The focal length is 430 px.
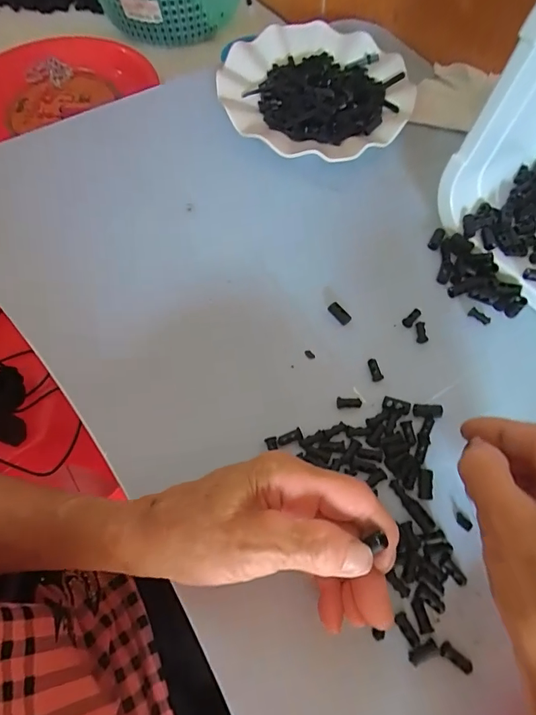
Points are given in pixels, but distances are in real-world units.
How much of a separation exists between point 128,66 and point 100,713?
0.678m

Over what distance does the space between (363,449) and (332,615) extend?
9.8 centimetres

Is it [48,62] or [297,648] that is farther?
[48,62]

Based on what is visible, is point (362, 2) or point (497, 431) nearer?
point (497, 431)

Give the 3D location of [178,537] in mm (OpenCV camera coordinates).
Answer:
(-41, 82, 197)

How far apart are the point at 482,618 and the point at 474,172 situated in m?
0.300

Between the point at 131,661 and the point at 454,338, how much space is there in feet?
1.105

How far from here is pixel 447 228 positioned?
0.345m

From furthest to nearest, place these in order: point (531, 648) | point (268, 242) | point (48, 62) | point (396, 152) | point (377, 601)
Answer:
point (48, 62) > point (268, 242) > point (396, 152) > point (377, 601) > point (531, 648)

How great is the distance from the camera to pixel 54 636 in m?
0.269

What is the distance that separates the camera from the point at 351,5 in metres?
0.531

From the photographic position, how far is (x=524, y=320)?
0.315 meters

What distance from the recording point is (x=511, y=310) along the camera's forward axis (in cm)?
31.8

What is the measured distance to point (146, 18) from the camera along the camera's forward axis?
56.4cm

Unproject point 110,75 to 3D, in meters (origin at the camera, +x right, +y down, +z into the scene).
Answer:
(-0.207, -0.373, 0.562)

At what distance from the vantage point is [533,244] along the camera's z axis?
331mm

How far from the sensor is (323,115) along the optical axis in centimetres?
37.4

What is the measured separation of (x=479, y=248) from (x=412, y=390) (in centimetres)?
13.0

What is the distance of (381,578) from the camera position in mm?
209

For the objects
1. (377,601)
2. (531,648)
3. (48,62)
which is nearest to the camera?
(531,648)

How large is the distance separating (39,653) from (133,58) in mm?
651

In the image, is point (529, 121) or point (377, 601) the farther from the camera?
point (529, 121)

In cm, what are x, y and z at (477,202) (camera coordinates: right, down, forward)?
(17.1, -12.6, 34.4)
